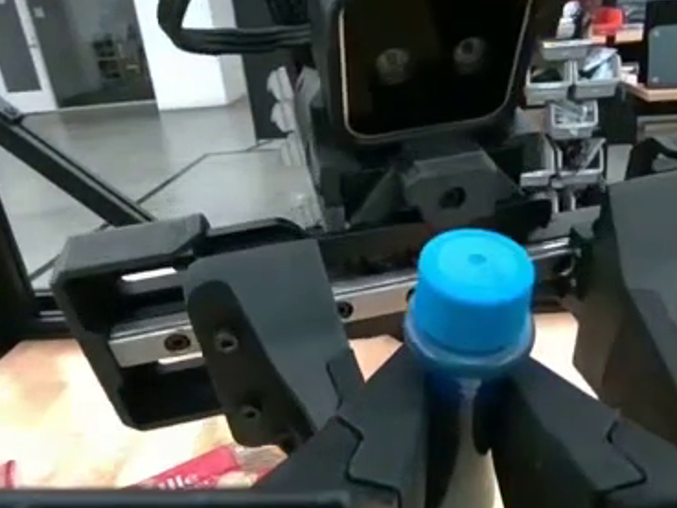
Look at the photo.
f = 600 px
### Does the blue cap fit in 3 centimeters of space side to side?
Yep

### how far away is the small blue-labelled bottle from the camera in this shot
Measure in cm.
8

